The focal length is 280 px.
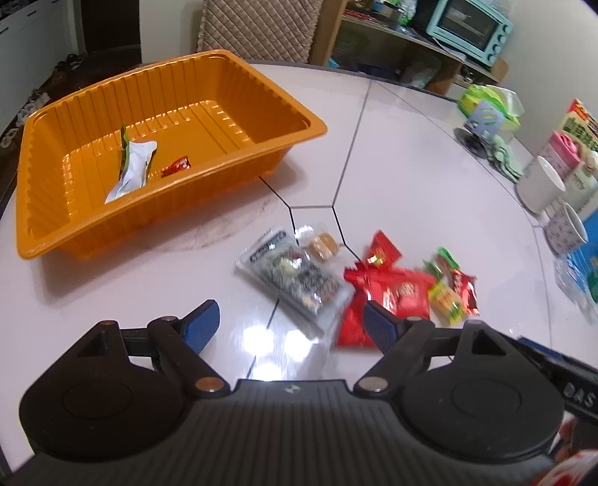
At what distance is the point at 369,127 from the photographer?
1.256 ft

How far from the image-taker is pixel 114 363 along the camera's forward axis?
0.197ft

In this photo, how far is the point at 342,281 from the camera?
0.209m

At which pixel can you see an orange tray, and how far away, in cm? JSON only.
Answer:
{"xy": [310, 123], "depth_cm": 24.0}

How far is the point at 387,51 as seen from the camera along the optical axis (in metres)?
1.147

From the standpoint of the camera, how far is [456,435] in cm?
3.7

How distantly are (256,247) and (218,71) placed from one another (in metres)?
0.253

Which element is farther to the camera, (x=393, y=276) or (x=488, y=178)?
(x=488, y=178)

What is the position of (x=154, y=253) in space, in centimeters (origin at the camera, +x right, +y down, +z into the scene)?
(-11.6, 1.5, 21.4)

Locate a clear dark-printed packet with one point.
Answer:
(295,280)

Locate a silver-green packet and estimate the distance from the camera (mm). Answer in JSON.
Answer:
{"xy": [133, 170], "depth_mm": 221}

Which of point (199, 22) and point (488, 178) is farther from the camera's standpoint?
point (199, 22)

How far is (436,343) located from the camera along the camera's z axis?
83mm

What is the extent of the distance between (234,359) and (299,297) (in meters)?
0.066

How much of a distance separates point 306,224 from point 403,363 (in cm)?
20.0

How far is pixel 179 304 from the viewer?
0.647 ft

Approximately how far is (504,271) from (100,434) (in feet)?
1.333

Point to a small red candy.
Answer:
[176, 166]

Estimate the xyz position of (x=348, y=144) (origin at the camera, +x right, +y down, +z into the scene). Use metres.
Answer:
(0.073, -0.120, 0.346)

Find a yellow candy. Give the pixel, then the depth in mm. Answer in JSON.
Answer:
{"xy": [447, 301], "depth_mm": 226}

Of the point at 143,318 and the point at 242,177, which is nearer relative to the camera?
the point at 143,318

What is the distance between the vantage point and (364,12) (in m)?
0.807

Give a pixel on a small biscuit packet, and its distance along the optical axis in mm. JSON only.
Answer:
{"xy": [321, 245], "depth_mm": 234}
